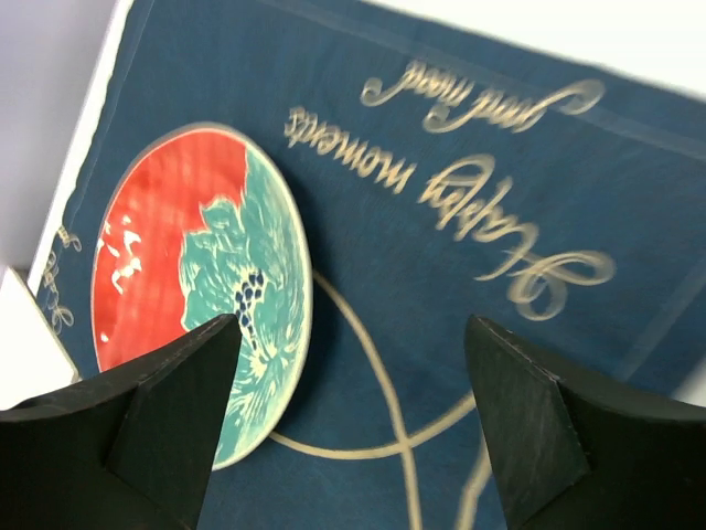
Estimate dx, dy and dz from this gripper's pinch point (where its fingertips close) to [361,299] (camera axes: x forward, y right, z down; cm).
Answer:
(8.3, 0.6, -0.1)

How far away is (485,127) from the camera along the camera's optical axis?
202 mm

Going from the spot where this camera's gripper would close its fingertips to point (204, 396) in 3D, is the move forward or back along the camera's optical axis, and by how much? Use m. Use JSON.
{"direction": "back", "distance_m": 0.033}

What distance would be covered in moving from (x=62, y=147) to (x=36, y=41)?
103 millimetres

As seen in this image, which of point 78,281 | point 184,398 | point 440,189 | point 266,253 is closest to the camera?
point 184,398

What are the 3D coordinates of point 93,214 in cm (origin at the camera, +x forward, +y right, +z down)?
(38.8, -23.0, -4.4)

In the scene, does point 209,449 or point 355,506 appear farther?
point 355,506

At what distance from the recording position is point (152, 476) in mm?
87

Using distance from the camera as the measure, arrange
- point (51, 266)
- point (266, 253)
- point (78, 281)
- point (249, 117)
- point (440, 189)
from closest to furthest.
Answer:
point (440, 189) → point (266, 253) → point (249, 117) → point (78, 281) → point (51, 266)

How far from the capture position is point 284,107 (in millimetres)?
270

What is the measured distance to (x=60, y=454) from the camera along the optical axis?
60 millimetres

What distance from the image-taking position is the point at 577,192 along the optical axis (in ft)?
0.589

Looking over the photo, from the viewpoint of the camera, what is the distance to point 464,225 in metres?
0.205

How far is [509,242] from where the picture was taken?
19.3 centimetres

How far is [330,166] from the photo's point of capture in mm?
248

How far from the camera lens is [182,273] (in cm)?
30.3

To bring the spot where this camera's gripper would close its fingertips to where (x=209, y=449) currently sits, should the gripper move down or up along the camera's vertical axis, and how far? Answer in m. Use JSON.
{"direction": "down", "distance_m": 0.031}

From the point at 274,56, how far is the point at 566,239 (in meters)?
0.208

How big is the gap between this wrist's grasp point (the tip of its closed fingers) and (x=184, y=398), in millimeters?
62

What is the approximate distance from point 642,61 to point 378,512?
0.775ft

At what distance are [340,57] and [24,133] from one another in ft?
1.200

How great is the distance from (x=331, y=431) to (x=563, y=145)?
18.3 centimetres

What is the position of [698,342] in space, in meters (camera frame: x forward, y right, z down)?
(0.156, 0.127, 0.029)

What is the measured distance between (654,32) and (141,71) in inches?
13.97

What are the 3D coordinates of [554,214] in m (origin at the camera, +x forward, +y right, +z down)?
(0.184, 0.087, -0.021)

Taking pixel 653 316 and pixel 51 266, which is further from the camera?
pixel 51 266
